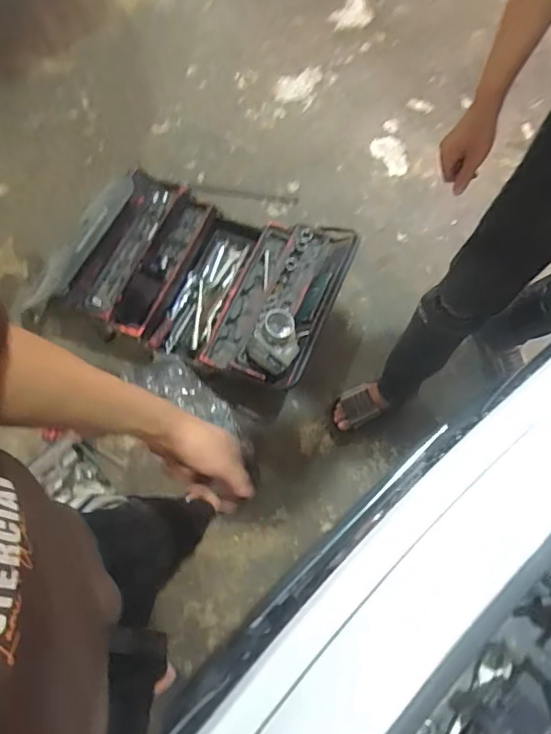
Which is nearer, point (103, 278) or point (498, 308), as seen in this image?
point (498, 308)

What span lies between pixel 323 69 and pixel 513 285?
1.407 meters

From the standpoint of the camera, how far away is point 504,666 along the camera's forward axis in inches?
21.80

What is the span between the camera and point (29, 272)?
1750 mm

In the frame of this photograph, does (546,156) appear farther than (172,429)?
Yes

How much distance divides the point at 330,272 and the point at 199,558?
0.835 meters

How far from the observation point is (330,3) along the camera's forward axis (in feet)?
6.801

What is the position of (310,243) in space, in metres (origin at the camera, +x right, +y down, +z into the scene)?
(0.097, -0.347, 1.554)

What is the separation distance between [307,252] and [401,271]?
1.057 ft

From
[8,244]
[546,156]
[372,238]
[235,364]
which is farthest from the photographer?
[8,244]

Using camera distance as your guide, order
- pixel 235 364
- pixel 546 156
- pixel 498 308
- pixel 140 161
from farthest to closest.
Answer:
pixel 140 161 > pixel 235 364 > pixel 498 308 > pixel 546 156

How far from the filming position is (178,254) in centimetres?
163.9

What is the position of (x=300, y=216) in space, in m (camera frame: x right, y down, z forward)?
(0.078, -0.472, 1.739)

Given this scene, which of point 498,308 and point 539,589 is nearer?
point 539,589

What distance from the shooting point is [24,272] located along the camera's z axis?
69.28 inches

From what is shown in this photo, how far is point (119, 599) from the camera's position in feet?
1.838

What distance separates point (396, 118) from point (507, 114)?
348 millimetres

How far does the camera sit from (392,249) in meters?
1.647

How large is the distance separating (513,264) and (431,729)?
2.584 ft

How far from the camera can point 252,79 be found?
2.132 meters

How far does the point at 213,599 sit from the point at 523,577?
98.9cm

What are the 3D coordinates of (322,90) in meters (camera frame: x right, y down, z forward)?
(0.166, -0.977, 1.961)

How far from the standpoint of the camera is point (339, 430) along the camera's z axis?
4.975ft
